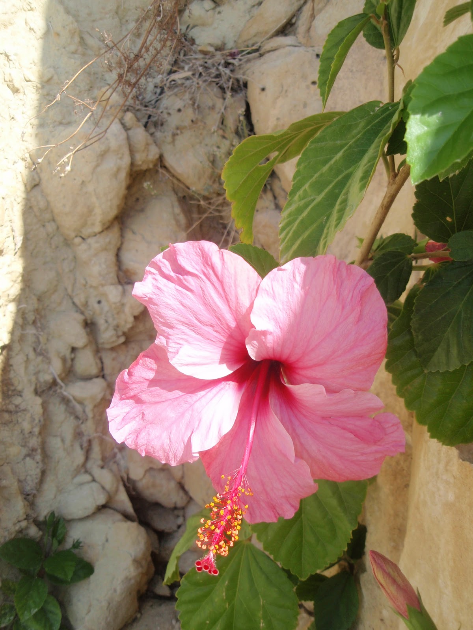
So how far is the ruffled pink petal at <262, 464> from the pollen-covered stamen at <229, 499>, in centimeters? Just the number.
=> 2.2
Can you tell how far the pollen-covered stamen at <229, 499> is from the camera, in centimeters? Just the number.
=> 25.9
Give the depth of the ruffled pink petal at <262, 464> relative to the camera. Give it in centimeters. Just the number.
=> 26.9
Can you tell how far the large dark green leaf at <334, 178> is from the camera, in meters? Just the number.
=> 0.261
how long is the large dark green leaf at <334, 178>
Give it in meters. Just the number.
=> 0.081
